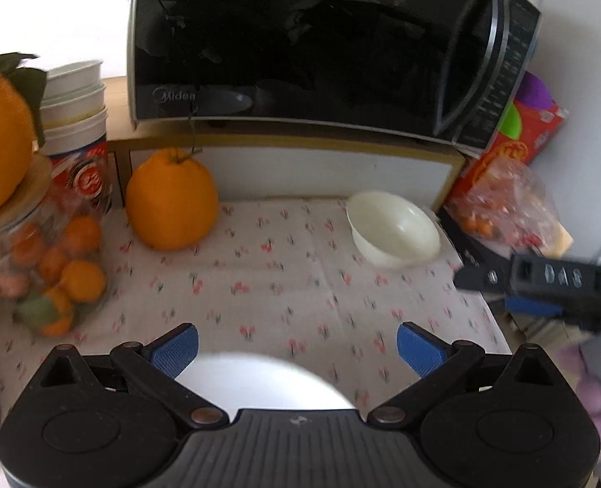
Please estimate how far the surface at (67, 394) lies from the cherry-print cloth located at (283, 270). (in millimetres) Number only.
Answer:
256
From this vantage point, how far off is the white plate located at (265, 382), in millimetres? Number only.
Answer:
181
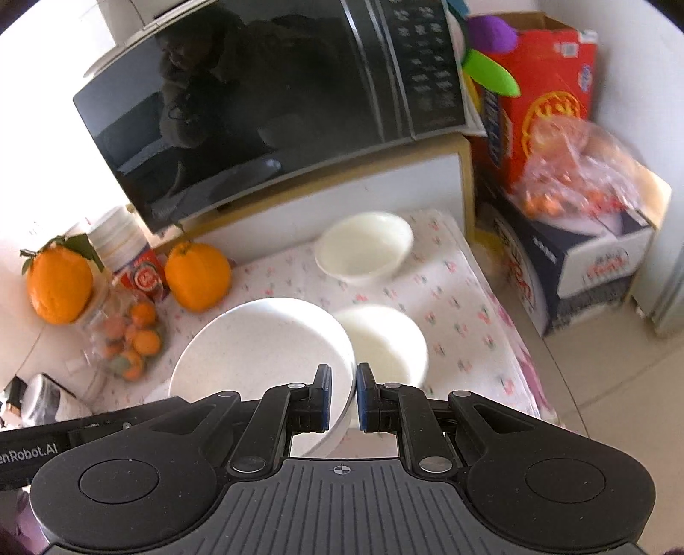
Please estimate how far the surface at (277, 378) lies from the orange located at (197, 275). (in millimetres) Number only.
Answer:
265
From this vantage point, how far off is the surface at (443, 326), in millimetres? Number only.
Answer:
302
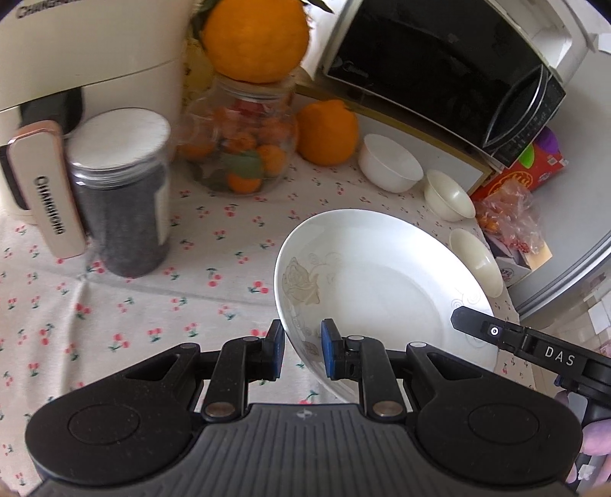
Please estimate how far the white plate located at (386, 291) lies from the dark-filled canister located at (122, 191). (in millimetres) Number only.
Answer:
189
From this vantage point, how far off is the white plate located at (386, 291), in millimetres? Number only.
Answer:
200
